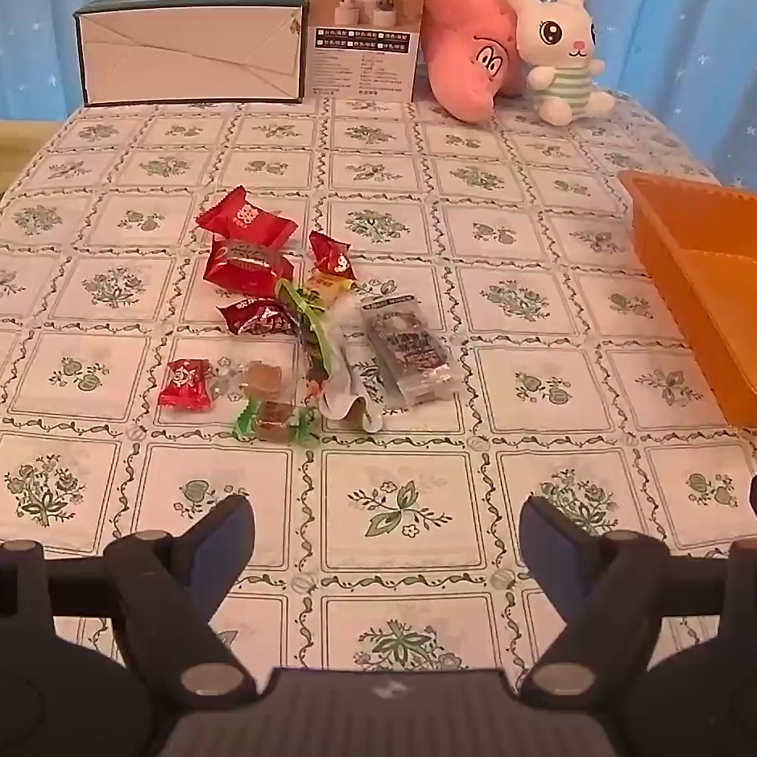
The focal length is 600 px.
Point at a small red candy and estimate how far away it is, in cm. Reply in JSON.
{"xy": [184, 382], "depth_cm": 34.8}
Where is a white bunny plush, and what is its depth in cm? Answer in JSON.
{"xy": [556, 53], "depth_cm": 64.2}
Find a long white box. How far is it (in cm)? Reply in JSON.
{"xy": [186, 53], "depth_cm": 61.2}
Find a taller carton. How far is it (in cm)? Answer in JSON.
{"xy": [365, 34], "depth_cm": 63.9}
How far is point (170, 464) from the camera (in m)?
0.326
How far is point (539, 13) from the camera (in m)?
0.626
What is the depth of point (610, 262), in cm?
50.8
